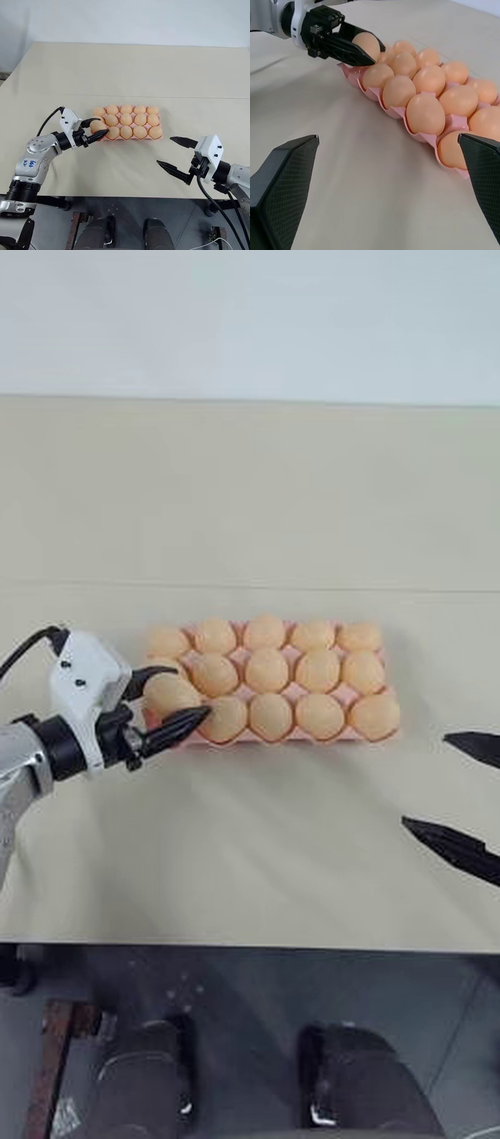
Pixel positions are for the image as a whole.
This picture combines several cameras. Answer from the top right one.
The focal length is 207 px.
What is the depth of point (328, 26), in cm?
24.5
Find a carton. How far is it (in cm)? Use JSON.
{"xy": [393, 112], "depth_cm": 24.1}
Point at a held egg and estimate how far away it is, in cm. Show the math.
Pixel: (367, 44)
Edge pixels: (357, 34), (380, 52)
Size in the image = √((380 - 357)² + (52 - 34)²) = 29 px
Real size ≈ 3.7 cm
Depth = focal length · real size / size in the image = 207 · 3.7 / 29 = 26.4 cm
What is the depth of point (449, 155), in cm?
19.9
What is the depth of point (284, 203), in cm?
6.6
